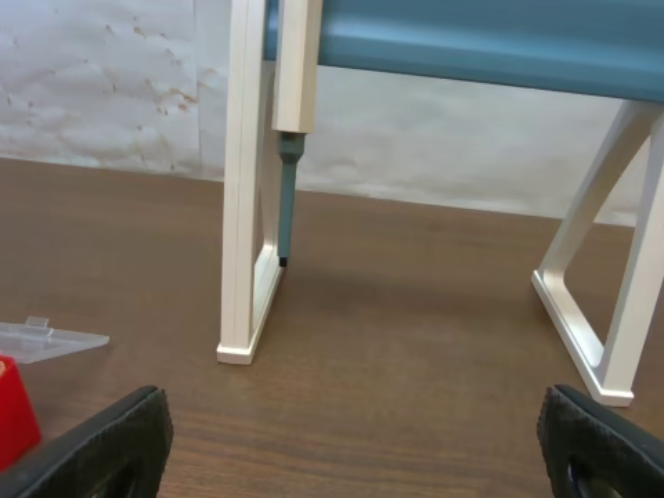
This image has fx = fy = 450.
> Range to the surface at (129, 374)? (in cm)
It's roughly 33.3 cm from the lens.
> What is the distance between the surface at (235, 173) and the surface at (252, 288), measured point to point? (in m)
Estimated: 0.086 m.
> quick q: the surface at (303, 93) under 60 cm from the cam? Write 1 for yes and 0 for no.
1
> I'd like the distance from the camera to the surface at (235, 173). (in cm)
Depth: 31.5 cm.
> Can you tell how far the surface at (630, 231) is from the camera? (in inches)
24.1 in from the camera.
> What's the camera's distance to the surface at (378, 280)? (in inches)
Maybe 18.3 in.
